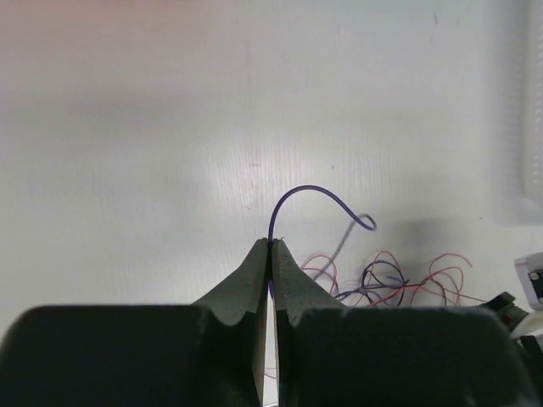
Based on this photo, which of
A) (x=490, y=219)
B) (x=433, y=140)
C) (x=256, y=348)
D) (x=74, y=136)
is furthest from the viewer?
(x=490, y=219)

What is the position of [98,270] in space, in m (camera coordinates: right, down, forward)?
(-0.155, 0.054, 0.311)

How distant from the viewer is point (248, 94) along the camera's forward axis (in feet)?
1.048

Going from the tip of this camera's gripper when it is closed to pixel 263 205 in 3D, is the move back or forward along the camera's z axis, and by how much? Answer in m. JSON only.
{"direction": "forward", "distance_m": 0.188}

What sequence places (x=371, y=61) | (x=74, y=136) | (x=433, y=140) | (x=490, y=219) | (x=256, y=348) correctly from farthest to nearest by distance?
(x=490, y=219) → (x=433, y=140) → (x=371, y=61) → (x=74, y=136) → (x=256, y=348)

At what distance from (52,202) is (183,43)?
0.187 m

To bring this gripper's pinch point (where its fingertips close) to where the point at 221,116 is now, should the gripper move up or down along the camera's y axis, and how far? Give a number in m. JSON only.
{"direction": "up", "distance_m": 0.110}

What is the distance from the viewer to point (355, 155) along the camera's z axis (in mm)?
352

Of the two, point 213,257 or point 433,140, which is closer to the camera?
point 213,257

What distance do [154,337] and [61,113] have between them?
12.64 inches

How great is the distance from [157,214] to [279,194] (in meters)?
0.122

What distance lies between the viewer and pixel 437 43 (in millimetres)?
359

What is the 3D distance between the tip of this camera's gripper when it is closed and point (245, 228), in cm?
18.8

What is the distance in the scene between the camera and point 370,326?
3.0 centimetres

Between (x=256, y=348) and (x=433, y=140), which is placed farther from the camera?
(x=433, y=140)

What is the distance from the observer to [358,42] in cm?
33.8

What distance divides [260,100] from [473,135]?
263mm

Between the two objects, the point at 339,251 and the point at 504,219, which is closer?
the point at 339,251

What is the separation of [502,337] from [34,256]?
0.353 m

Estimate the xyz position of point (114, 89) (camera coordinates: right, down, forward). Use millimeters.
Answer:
(-132, -111, 293)

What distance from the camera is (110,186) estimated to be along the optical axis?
0.995ft

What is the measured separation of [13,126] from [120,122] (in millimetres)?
85

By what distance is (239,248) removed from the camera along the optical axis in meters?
0.338

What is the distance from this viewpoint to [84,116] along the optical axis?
291mm

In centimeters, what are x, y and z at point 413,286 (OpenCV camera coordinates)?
(18.3, 8.9, 39.2)

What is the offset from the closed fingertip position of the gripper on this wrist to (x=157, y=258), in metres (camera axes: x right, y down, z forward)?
(-0.101, 0.027, 0.172)

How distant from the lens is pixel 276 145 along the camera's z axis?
33.2cm
